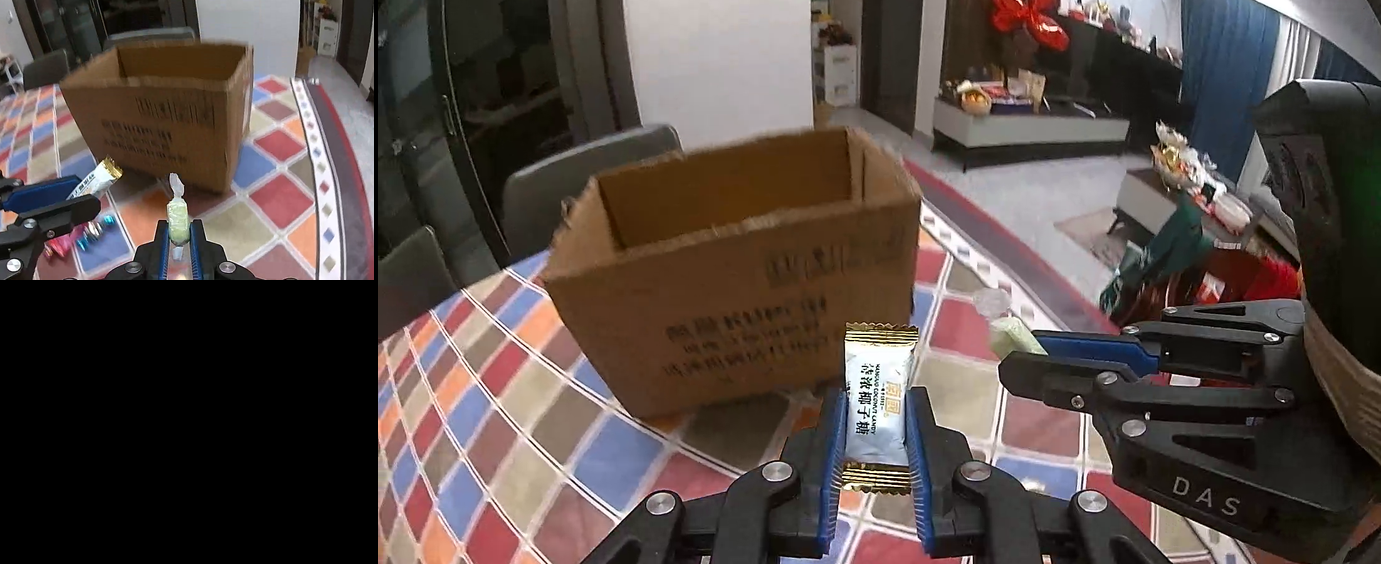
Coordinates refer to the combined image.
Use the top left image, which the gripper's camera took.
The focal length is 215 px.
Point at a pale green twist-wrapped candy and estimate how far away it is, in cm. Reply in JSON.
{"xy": [177, 217], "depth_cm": 11.0}
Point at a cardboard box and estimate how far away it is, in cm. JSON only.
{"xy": [169, 117], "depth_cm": 20.5}
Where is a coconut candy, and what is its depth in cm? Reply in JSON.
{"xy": [99, 177], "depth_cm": 12.2}
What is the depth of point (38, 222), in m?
0.09
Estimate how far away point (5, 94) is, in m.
1.61
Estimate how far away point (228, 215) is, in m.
0.25
